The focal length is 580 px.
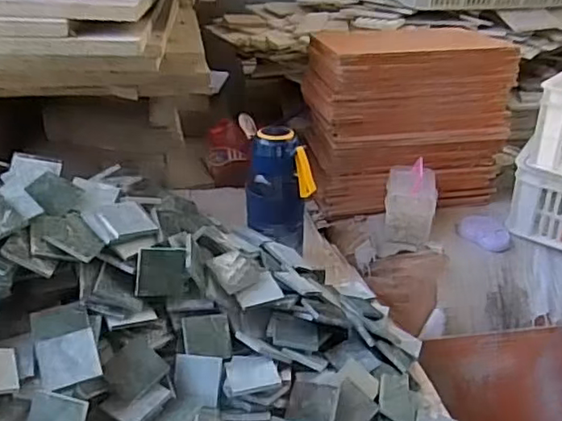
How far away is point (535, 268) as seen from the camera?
40.30 inches

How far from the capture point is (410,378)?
69.2 centimetres

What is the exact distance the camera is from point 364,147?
106.8cm

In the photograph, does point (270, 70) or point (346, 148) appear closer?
point (346, 148)

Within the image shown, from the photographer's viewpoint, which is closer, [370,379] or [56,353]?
[56,353]

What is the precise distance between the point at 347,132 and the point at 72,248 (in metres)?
0.58

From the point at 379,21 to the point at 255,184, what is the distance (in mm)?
726

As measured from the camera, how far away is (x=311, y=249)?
39.75 inches

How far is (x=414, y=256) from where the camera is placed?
3.290 feet

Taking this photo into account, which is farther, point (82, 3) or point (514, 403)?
point (514, 403)

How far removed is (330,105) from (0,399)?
2.229 ft

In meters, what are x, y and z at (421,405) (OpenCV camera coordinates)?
(0.163, 0.227, 0.660)

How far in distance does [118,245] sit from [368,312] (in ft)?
1.16

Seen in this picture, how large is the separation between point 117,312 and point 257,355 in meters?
0.15

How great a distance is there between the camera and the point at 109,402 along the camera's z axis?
1.941 feet

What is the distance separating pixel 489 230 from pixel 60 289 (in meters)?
0.74

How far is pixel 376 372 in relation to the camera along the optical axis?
0.67 m

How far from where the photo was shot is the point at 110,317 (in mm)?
612

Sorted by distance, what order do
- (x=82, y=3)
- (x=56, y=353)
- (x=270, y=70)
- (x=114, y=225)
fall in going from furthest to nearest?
(x=270, y=70) > (x=82, y=3) > (x=114, y=225) > (x=56, y=353)

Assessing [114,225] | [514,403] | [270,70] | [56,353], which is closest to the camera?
[56,353]

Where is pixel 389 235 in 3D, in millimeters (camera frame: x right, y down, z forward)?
(195, 44, 1030)

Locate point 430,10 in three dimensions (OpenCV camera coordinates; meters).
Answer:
(0.378, -0.505, 1.441)

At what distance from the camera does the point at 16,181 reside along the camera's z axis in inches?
25.63
